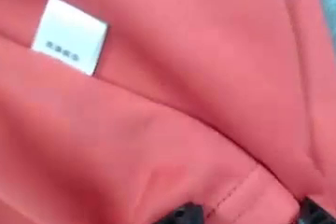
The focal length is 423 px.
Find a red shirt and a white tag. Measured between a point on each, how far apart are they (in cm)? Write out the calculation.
Red shirt: at (122, 145), depth ≈ 13.2 cm
White tag: at (70, 35), depth ≈ 12.4 cm
Offset across the image ≈ 3.4 cm
Depth offset = 13.2 - 12.4 = 0.8 cm
Total distance = √(offset across the image² + depth offset²) = √(3.4² + 0.8²) = 3.5 cm
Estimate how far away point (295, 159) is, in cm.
13.0
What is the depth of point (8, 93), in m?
0.13
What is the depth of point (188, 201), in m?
0.13
